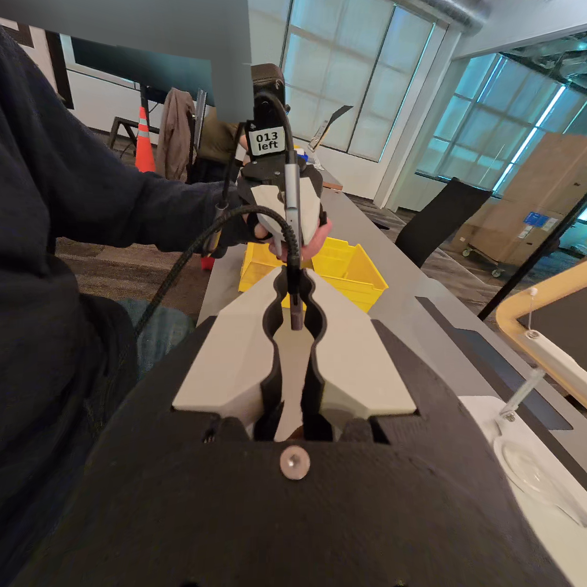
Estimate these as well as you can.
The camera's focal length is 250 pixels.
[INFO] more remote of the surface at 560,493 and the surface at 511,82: surface at 511,82
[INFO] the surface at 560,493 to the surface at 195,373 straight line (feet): 2
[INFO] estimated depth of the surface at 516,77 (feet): 14
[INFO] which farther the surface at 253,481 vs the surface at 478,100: surface at 478,100
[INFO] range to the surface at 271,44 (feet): 13
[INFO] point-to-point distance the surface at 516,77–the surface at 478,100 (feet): 2
